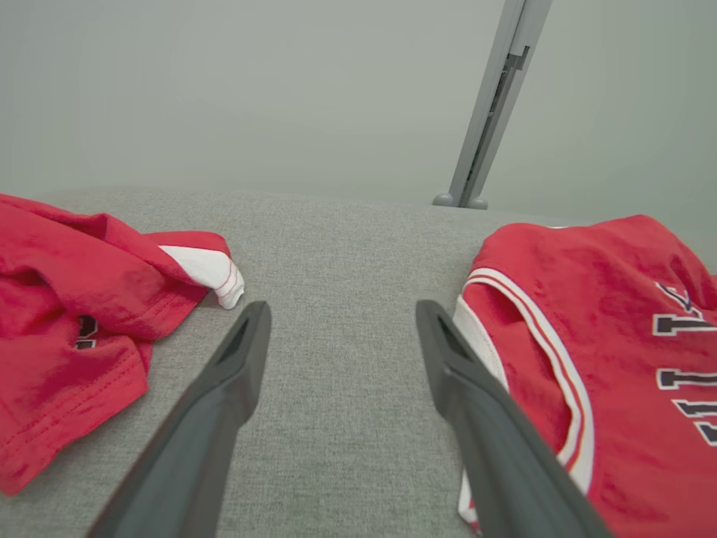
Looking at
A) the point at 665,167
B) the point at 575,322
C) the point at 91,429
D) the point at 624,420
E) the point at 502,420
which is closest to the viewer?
the point at 502,420

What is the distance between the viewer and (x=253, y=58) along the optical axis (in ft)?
1.91

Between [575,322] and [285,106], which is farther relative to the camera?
[285,106]

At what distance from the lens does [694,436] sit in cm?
17.6

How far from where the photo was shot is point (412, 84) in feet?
2.02

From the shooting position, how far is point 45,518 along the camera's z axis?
12.4 cm

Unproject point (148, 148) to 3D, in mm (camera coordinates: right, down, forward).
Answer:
(-376, -217, 655)

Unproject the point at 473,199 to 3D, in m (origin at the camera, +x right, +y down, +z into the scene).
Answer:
(0.230, -0.136, 0.739)

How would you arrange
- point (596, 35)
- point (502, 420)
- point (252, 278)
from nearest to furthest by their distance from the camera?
point (502, 420)
point (252, 278)
point (596, 35)

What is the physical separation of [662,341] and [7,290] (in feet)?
1.10

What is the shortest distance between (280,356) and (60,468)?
10.3cm

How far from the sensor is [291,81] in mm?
604

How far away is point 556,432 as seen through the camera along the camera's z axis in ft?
0.53

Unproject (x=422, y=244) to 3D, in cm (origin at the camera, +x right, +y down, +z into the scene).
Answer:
(5.4, -2.0, 31.2)

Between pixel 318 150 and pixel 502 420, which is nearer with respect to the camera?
pixel 502 420

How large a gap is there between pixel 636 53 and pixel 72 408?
0.83 meters

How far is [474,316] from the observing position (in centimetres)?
19.0

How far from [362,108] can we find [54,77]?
0.50 meters

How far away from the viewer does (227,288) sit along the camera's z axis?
21.2 centimetres

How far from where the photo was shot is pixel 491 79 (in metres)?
0.62

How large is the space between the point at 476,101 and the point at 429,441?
618 mm

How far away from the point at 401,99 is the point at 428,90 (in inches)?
1.80
